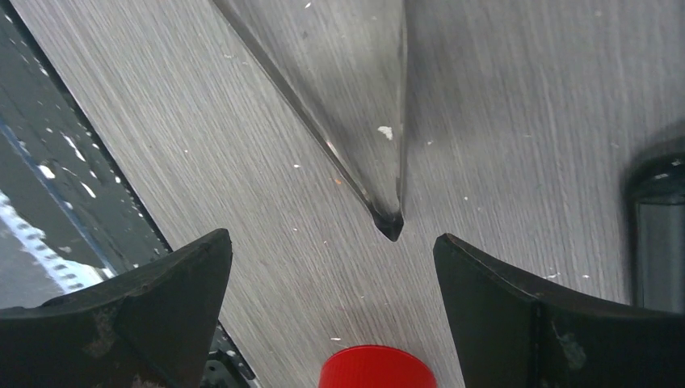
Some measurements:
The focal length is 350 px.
Prompt: Say how far the tool tip is from the red lid. I need it in meters. Reply in plain English.
Response: The red lid is 0.179 meters away.

